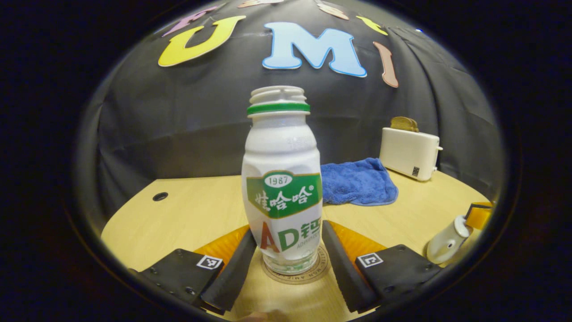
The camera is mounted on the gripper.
Q: Which one is farther, camera-wise: pixel 342,122 or pixel 359,245?
A: pixel 342,122
Q: Where along the depth axis is pixel 394,107, counting from the camera (mm)?
A: roughly 448 millimetres
Q: From pixel 242,264, how far is pixel 239,88 (mm)?
A: roughly 440 millimetres
Q: Say the depth of pixel 239,88. (Unit: mm)
A: roughly 346 millimetres
Q: Estimate, in the real 3D scene, the distance from pixel 342,122 to pixel 394,107. (Unit: mm)
A: roughly 304 millimetres
